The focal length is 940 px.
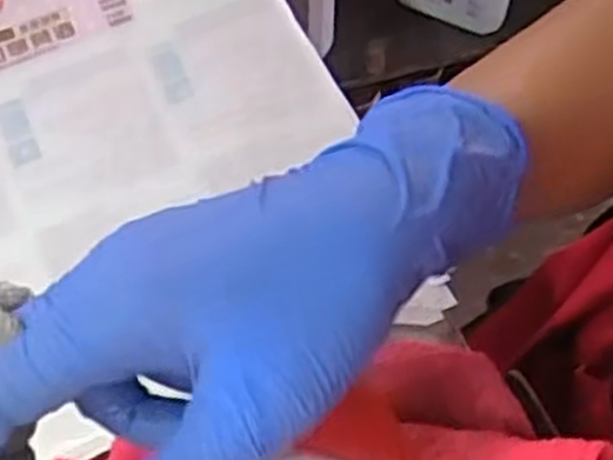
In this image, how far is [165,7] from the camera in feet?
1.524

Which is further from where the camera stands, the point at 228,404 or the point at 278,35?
the point at 278,35

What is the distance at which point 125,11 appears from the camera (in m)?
0.467

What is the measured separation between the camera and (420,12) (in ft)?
3.021

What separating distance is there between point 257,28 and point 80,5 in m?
0.088

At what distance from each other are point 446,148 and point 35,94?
0.251 meters

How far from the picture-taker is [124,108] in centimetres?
44.2

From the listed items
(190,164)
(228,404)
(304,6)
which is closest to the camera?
(228,404)

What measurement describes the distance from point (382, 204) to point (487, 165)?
0.147 feet

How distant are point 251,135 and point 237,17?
0.069 m

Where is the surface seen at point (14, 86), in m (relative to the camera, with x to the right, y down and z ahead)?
(-0.137, -0.068, 0.452)

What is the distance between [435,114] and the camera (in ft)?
0.909

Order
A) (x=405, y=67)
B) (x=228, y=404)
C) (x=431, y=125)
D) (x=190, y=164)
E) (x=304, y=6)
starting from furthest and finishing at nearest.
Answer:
(x=405, y=67), (x=304, y=6), (x=190, y=164), (x=431, y=125), (x=228, y=404)

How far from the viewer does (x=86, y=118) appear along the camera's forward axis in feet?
1.450

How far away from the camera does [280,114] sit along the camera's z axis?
1.447 feet

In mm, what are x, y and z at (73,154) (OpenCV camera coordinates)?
(-104, -34, 432)

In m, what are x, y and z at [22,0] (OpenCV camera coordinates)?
(-0.140, -0.114, 0.475)

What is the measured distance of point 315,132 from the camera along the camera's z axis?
1.427 feet

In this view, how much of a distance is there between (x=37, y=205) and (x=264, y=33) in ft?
0.442

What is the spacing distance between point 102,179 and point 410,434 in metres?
0.194

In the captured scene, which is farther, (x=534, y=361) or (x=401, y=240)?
(x=534, y=361)

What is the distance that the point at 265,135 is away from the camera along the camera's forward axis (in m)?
0.436

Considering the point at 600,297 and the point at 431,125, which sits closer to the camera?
the point at 431,125
